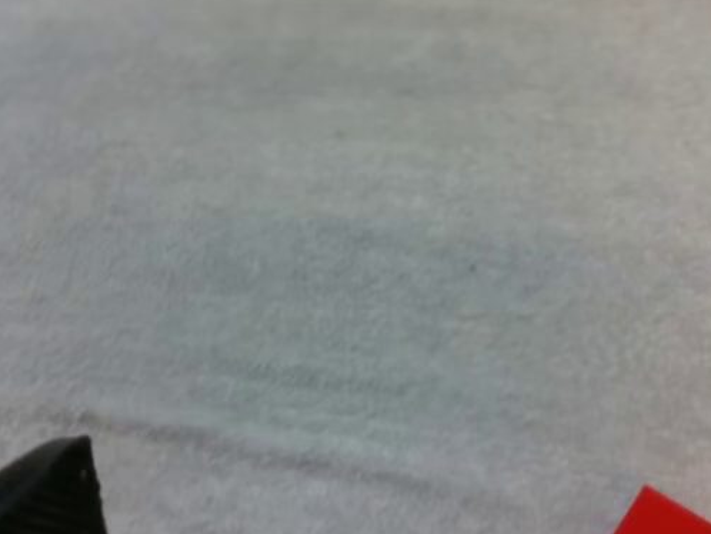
How far is the surface at column 133, row 334 from me, looking through this camera? Round it.
Answer:
Its depth is about 49cm.
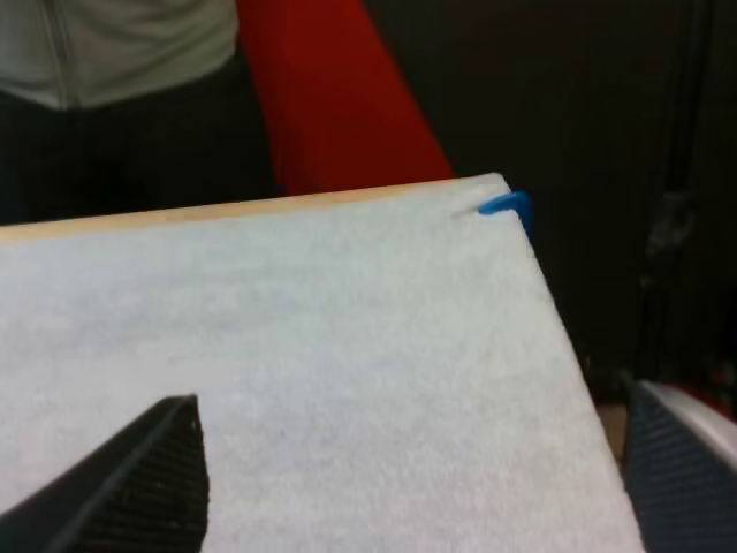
How far is the surface at column 445, row 139 from me, looking through this camera? Round it.
Answer:
Its depth is about 101cm.
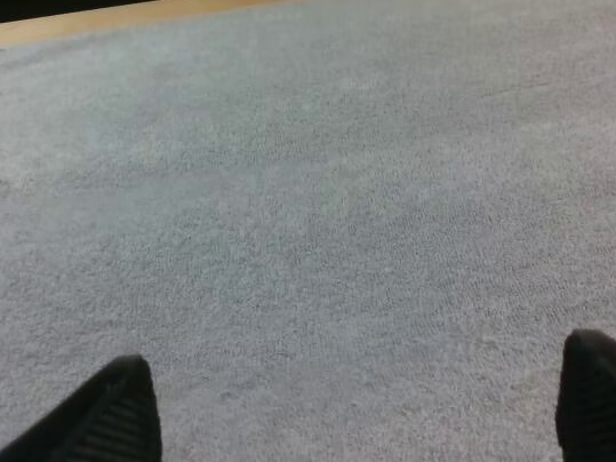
How far is the surface at column 125, row 294 from me, looking through this camera? Round it.
Answer:
Its depth is about 31cm.
